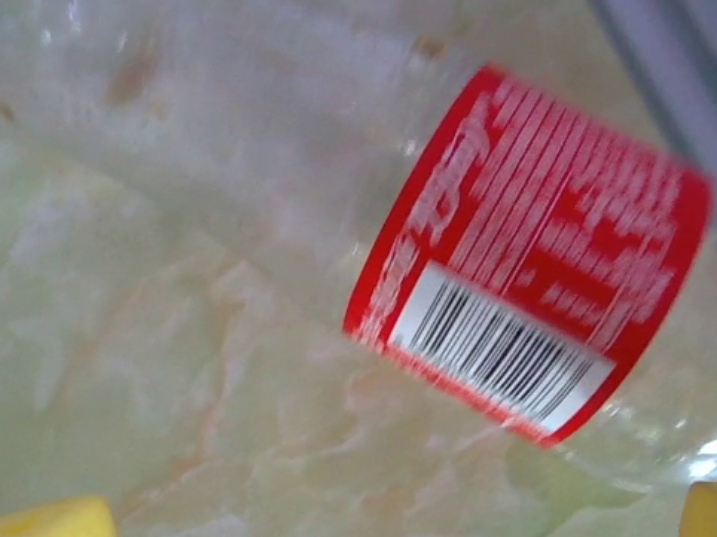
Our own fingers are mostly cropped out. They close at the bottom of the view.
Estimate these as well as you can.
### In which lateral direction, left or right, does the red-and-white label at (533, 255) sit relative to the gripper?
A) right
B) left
A

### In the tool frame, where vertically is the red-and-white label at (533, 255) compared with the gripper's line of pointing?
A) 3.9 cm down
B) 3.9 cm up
B

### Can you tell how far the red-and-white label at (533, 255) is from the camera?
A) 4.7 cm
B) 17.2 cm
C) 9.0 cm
C

